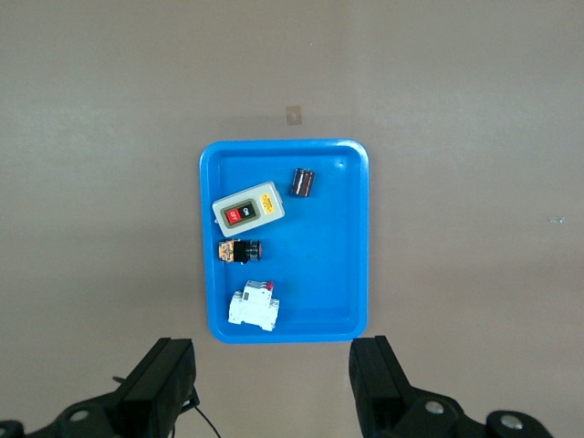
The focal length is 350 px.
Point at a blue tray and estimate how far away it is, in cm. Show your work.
Pixel: (315, 260)
Opposite edges: (284, 140), (284, 341)
Apparent size = 341 - 140 = 201 px
Actual size ≈ 32.8 cm
Distance from the camera = focal length × actual size / apparent size = 350 × 32.8 / 201 = 57.1 cm
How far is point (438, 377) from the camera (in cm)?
63.7
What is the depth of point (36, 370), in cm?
62.5
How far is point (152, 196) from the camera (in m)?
0.58
